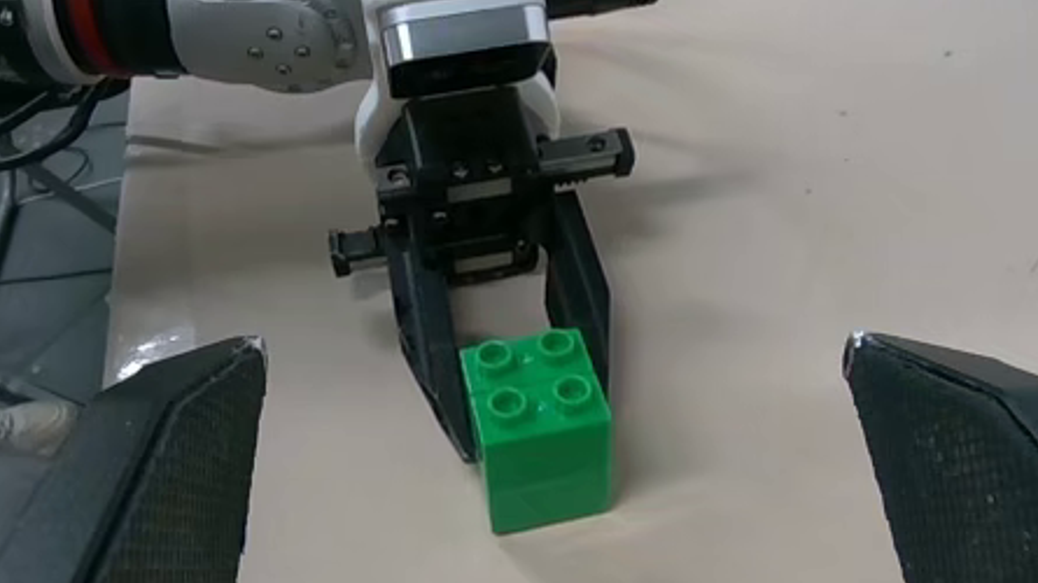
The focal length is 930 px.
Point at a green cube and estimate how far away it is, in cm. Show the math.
Pixel: (539, 411)
Opposite edges: (526, 339), (561, 520)
Span in the image = sqrt((561 - 526)**2 + (520 - 339)**2) = 184 px
Real span ~ 4.6 cm
Depth = focal length * real span / span in the image = 930 * 4.6 / 184 = 23.2 cm
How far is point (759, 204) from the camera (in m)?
0.31
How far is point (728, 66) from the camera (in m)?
0.38
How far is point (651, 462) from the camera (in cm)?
24.5
